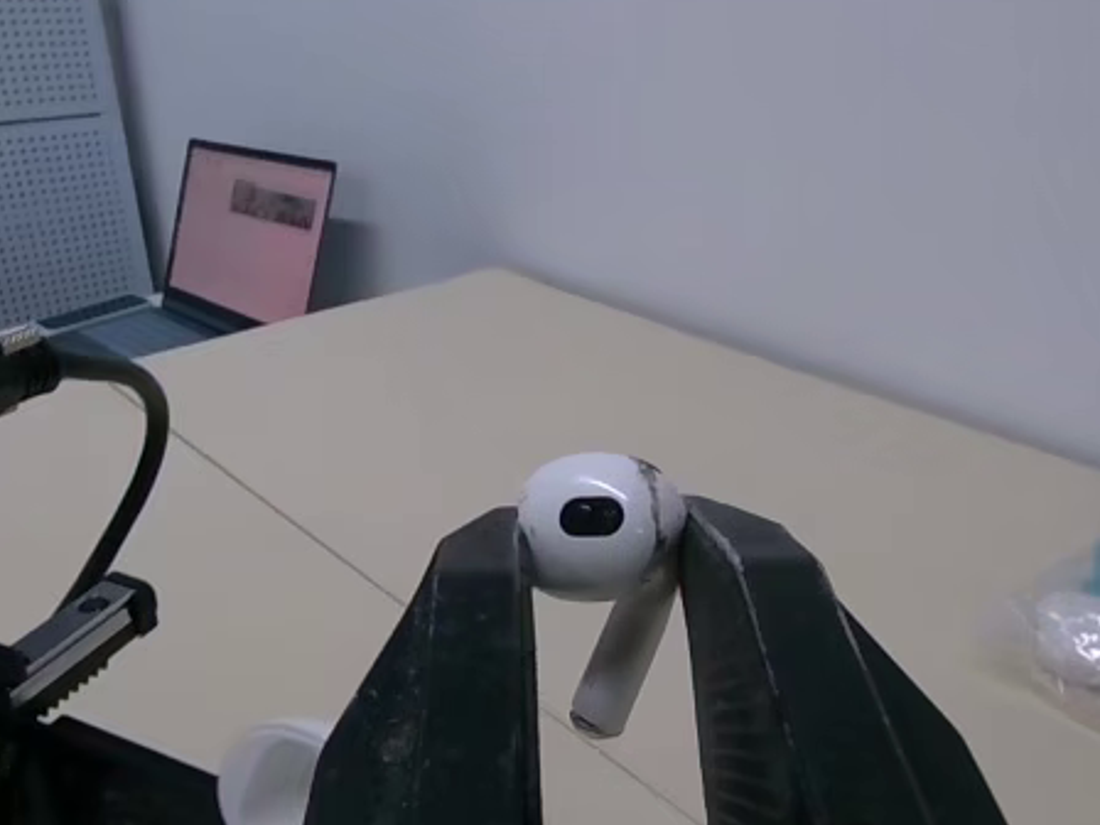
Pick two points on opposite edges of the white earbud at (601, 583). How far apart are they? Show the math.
Physical span: about 3.2 cm
Edges: (601, 455), (601, 735)
Span in pixels = 735 - 455 = 280 px
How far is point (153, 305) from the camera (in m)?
1.389
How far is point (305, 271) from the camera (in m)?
1.117
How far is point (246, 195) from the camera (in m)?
1.201
